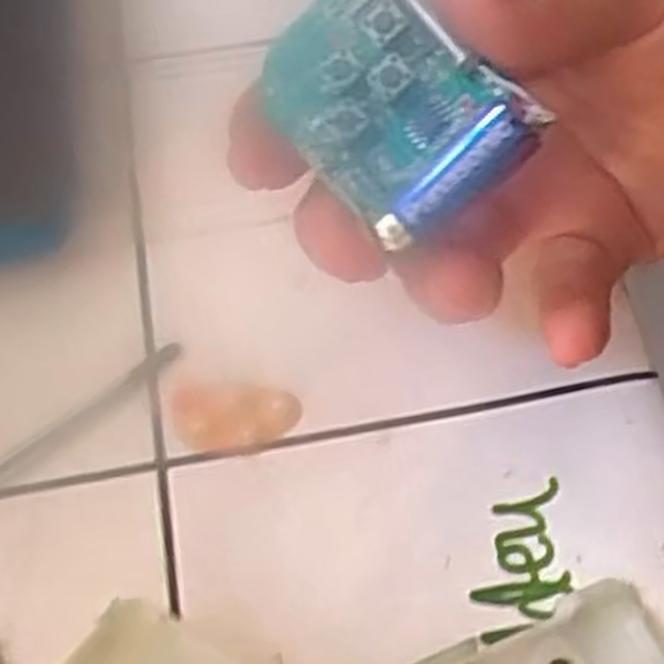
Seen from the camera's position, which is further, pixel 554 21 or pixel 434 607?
pixel 434 607

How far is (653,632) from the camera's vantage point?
17.8 centimetres

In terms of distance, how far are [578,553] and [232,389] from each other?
0.256ft

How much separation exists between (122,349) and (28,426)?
0.081 ft

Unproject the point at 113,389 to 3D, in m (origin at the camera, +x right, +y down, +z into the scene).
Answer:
(-0.045, 0.012, 0.212)

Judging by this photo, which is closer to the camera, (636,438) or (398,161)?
(398,161)

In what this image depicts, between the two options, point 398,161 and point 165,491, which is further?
point 165,491

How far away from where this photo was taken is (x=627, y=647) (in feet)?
0.58

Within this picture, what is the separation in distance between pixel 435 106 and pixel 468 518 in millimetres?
81

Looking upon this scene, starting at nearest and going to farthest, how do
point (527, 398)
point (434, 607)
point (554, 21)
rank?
point (554, 21), point (434, 607), point (527, 398)

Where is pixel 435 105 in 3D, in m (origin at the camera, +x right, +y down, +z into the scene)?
(0.016, -0.035, 0.158)

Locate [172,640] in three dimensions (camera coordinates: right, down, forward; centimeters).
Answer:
(-2.8, 5.4, 17.5)

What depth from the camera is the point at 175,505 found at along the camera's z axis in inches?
7.87

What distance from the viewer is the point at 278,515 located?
198mm

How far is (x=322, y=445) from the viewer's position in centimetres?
20.5

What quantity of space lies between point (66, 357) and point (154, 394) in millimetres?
21

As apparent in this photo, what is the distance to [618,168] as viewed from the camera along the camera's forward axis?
0.670 feet

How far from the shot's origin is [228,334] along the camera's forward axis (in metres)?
0.22

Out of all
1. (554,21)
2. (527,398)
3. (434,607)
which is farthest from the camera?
(527,398)

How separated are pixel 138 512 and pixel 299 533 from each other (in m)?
0.03

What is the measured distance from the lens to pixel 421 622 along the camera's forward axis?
0.18 meters

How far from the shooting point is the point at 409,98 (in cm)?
16.0
